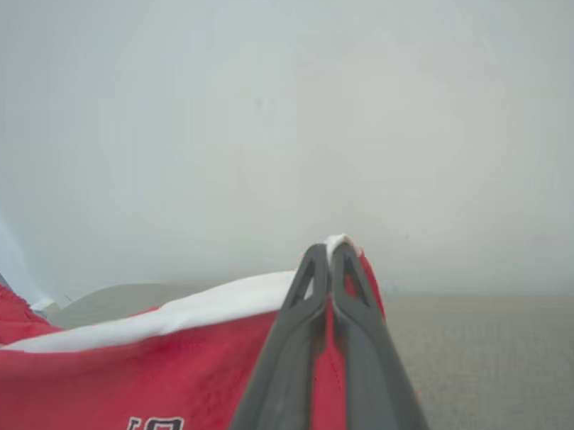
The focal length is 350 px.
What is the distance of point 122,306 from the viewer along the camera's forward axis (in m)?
0.599

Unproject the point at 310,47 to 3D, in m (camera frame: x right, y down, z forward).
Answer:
(0.034, -0.227, 0.493)

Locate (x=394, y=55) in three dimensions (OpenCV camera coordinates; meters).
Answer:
(0.137, -0.203, 0.443)

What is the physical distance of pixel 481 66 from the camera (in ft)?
1.308

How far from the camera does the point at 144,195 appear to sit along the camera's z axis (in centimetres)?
74.5

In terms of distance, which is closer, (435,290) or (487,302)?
(487,302)

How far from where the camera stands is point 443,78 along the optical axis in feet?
1.391

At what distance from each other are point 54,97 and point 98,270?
1.289 feet

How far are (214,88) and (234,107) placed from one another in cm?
4.3

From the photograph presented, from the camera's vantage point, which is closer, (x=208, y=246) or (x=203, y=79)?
(x=203, y=79)

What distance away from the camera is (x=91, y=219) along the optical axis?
2.790ft

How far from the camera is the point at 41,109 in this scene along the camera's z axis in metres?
0.794

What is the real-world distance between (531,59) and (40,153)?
939 millimetres

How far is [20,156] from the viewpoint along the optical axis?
88.6 cm

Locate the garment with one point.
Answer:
(101,380)

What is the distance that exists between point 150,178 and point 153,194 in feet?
0.105

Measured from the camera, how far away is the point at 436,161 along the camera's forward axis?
45.9 centimetres

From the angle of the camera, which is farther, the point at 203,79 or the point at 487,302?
the point at 203,79
